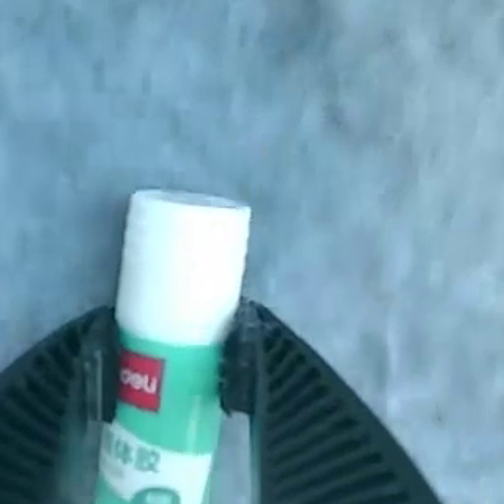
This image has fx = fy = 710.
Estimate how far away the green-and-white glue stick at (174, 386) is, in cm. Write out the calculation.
True span ≈ 1.6 cm
Edges: (120, 379), (217, 392)
Span in pixels = √((217 − 120)² + (392 − 379)²) = 98 px
Depth = focal length × true span ÷ span in pixels = 710 × 1.6 ÷ 98 = 11.6 cm
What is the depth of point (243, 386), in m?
0.109
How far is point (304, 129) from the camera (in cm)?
11.9
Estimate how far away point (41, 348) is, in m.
0.108
